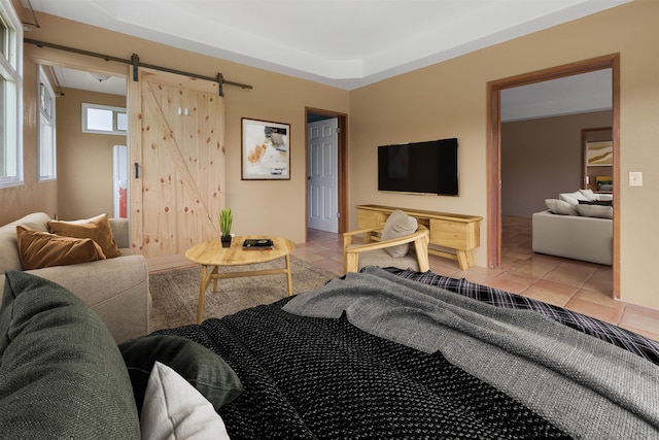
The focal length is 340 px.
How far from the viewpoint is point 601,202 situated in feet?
16.1

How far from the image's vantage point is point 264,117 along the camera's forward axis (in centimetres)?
493

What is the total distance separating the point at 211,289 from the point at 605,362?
119 inches

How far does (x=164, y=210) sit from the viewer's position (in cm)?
408

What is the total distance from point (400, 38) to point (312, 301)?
4.20 m

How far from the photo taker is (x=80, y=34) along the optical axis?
352 centimetres

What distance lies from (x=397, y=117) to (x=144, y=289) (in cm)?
435

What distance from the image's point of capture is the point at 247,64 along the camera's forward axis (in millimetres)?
4648

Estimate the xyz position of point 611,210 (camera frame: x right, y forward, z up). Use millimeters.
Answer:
(3420, 4082, 113)

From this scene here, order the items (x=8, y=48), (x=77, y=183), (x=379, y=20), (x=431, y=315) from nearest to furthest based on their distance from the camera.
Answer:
1. (x=431, y=315)
2. (x=8, y=48)
3. (x=379, y=20)
4. (x=77, y=183)

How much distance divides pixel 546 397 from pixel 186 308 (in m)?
2.65

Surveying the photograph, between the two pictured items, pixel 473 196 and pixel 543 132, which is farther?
pixel 543 132

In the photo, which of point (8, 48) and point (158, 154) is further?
point (158, 154)

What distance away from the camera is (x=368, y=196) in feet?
18.9

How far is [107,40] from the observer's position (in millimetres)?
3666

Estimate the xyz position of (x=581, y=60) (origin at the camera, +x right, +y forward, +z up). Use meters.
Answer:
(2.45, 3.27, 1.55)

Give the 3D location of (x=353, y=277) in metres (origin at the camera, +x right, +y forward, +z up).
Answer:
(0.12, 1.69, -0.29)

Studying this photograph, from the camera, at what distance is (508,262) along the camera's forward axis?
438 centimetres

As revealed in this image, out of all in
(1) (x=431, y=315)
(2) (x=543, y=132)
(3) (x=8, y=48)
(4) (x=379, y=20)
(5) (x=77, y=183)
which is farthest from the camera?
(2) (x=543, y=132)

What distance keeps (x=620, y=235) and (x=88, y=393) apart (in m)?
3.94

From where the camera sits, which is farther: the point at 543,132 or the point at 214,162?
the point at 543,132

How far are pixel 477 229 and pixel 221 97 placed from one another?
12.0ft

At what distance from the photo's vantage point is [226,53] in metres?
4.22
